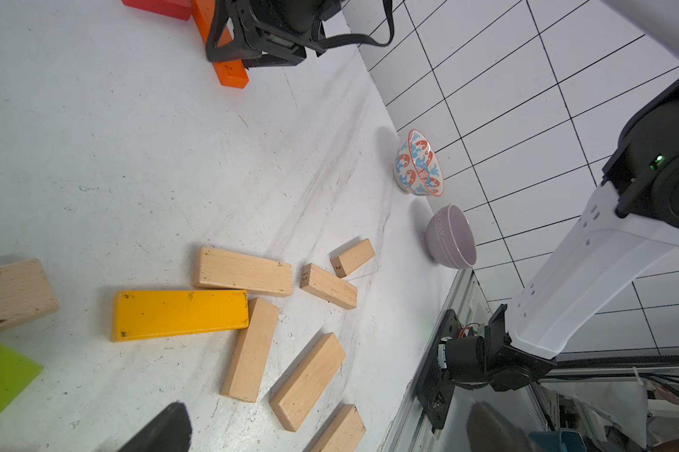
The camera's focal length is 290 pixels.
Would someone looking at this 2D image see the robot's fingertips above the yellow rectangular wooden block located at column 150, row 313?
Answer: No.
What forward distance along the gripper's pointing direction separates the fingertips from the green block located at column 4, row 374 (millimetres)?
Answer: I'd say 38 millimetres.
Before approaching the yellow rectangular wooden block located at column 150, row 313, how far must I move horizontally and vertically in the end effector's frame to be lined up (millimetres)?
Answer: Go 113 millimetres to the left and 33 millimetres down.
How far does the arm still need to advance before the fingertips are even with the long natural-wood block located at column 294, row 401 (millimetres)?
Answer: About 106 millimetres, forward only.
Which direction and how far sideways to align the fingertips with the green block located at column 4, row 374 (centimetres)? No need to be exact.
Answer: Best guess: 15 centimetres to the left.
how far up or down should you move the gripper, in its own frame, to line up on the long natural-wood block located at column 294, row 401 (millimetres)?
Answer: The up/down offset of the long natural-wood block located at column 294, row 401 from the tool axis, in the tool frame, is 133 millimetres down.
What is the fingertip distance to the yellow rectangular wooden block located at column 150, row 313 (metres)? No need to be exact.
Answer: 0.15 metres, roughly.
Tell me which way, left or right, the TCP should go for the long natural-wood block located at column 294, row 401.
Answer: The long natural-wood block located at column 294, row 401? left.
